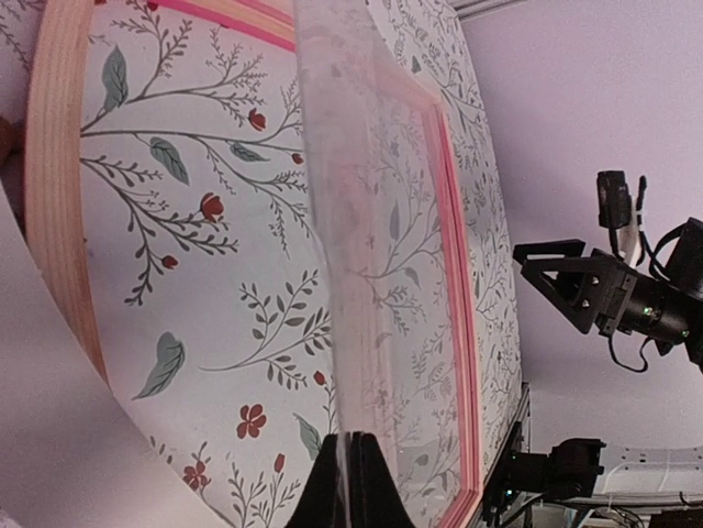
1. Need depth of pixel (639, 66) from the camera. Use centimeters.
About 43.6 cm
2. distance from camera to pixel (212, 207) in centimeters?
About 14.7 cm
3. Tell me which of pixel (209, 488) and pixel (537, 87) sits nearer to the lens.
Pixel (209, 488)
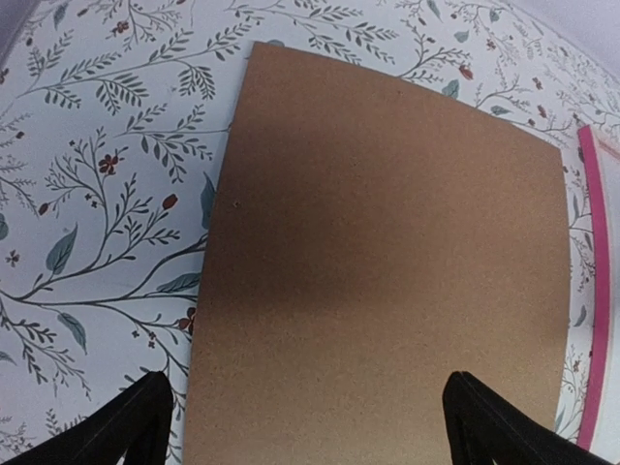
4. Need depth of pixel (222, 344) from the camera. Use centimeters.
About 16.8 cm
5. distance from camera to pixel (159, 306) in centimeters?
About 16.5 cm
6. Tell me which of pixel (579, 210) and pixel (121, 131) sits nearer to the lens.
Pixel (121, 131)
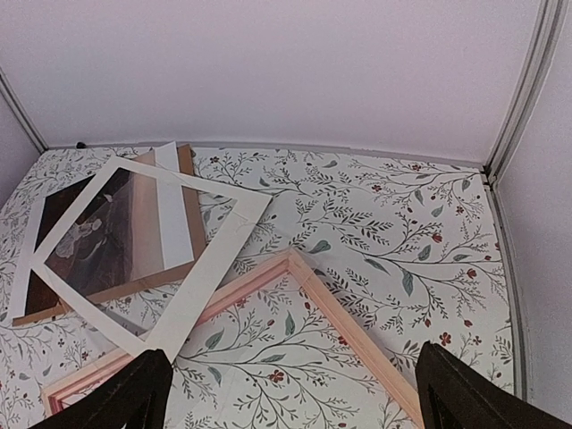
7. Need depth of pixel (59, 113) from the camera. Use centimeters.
About 61.8 cm
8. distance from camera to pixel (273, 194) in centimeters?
About 49.0 cm
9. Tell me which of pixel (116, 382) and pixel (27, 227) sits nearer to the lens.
Pixel (116, 382)
